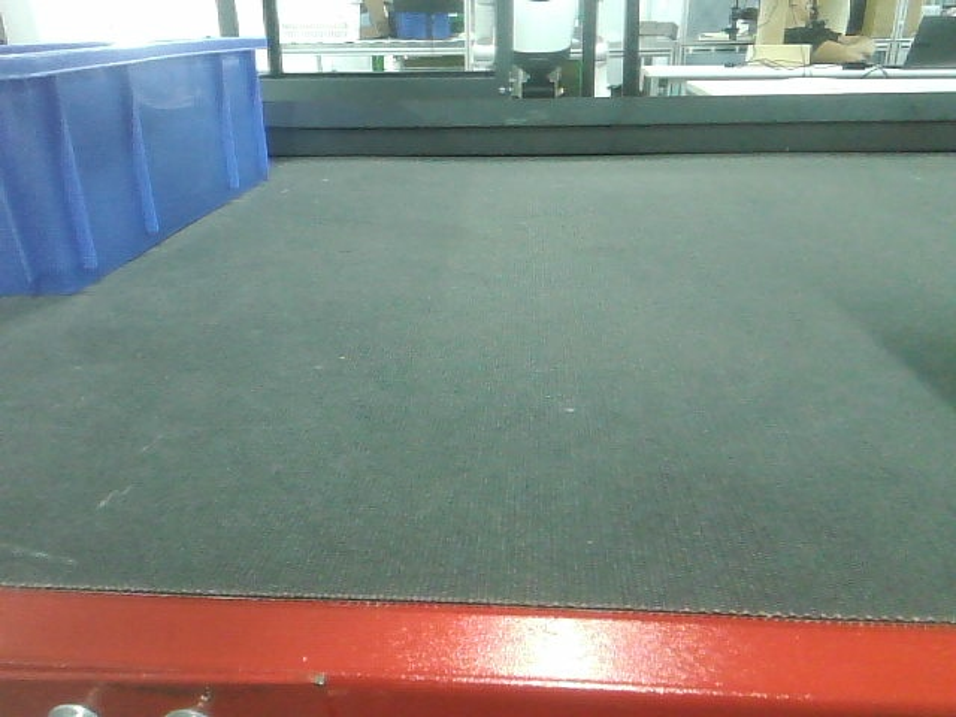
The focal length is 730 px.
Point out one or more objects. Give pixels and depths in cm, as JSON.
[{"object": "blue plastic crate on conveyor", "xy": [109, 150], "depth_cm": 60.1}]
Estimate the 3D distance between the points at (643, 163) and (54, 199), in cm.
77.1
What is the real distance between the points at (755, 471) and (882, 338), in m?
0.197
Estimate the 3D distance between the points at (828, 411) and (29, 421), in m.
0.422
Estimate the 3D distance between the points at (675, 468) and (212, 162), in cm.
64.5
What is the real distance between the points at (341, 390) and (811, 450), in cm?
25.0
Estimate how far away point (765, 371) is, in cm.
43.3
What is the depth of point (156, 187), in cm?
68.1
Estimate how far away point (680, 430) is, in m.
0.371
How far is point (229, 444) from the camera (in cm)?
37.1
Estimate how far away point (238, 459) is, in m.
0.356
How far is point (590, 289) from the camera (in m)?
0.581
